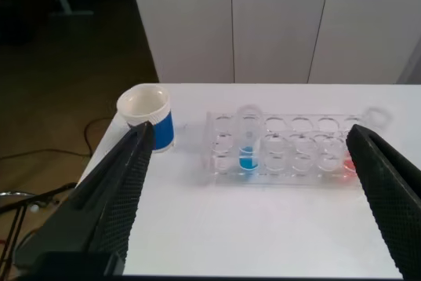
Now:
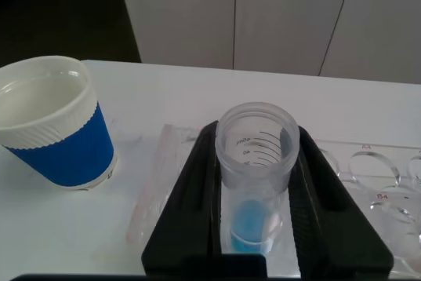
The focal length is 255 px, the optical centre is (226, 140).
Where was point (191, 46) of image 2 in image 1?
[199, 65]
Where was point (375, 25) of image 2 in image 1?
[346, 38]
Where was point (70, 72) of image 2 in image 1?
[158, 92]
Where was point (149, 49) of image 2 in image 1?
[165, 70]
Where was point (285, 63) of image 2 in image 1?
[278, 73]
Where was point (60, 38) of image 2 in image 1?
[80, 64]
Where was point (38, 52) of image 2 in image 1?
[63, 78]
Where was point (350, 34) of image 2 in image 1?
[328, 46]
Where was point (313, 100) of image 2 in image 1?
[283, 99]
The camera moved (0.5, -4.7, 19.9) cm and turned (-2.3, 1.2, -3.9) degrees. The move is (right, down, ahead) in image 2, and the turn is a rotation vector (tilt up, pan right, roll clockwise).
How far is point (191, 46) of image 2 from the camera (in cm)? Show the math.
In image 1: (199, 65)
Lens distortion: small
Corrected for the turn = (199, 65) rotated by (2.3, -1.2, 3.9) degrees = (199, 52)
Parallax in x = 199 - 191 = 8 px, too small to triangulate
Depth by eye ≈ 100.1 cm
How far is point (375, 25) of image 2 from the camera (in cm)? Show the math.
In image 1: (346, 38)
Lens distortion: small
Corrected for the turn = (346, 38) rotated by (2.3, -1.2, 3.9) degrees = (348, 35)
Parallax in x = 348 - 375 = -27 px
Pixels from centre = 348 - 226 = 122 px
Depth = (focal length · move right - pixels from centre · move ahead) / parallax = (255 · 0.5 - 122 · 19.9) / (-27) = (127.5 - 2427.8) / (-27) = -2300.3 / (-27) = 85.2 cm
